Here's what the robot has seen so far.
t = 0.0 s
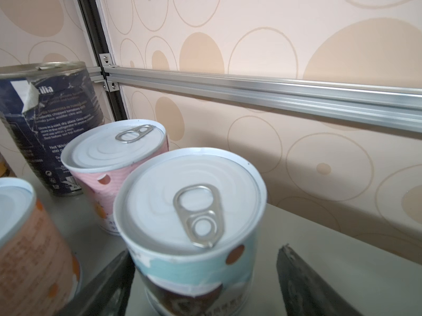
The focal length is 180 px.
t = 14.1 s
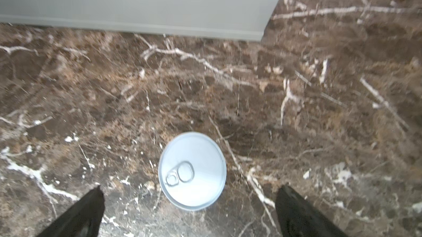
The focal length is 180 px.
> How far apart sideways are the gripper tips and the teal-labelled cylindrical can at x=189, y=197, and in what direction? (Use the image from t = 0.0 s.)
0.7 centimeters to the left.
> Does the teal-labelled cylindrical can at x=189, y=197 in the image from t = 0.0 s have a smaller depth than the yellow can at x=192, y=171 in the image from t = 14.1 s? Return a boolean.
True
